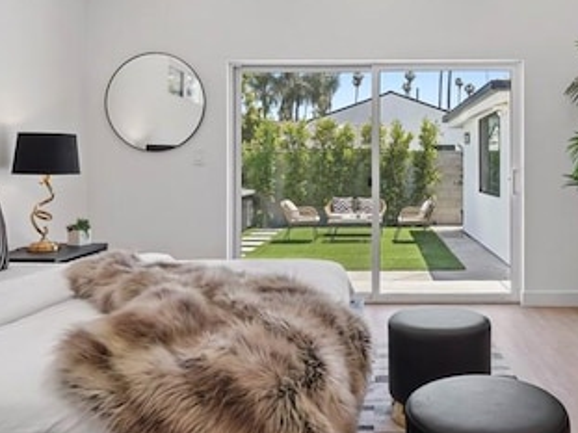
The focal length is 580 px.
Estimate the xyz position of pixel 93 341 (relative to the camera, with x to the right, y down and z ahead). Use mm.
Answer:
(-467, 302, 1550)

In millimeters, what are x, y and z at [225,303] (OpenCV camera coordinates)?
(-185, 268, 1891)

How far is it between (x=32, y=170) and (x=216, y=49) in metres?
1.78

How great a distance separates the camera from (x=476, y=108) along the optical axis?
15.5ft

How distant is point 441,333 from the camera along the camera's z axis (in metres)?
2.45

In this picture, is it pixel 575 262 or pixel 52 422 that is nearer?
pixel 52 422

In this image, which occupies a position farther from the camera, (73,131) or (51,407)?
(73,131)

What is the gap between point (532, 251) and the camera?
453cm

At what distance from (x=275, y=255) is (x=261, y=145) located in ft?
3.12

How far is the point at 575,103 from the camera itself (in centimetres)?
436

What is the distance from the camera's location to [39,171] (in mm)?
3751

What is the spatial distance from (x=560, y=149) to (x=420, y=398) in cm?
345

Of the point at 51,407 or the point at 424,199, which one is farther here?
the point at 424,199

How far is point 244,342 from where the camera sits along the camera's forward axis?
1.53 meters

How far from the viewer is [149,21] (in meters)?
4.88

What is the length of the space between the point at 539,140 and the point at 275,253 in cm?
241

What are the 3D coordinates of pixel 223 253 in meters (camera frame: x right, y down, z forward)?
(-0.51, 0.29, 4.95)

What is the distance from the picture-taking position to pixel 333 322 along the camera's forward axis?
1.90m

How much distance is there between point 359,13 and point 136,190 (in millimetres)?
2333

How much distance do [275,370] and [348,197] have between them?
3570 millimetres

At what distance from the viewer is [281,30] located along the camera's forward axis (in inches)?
186
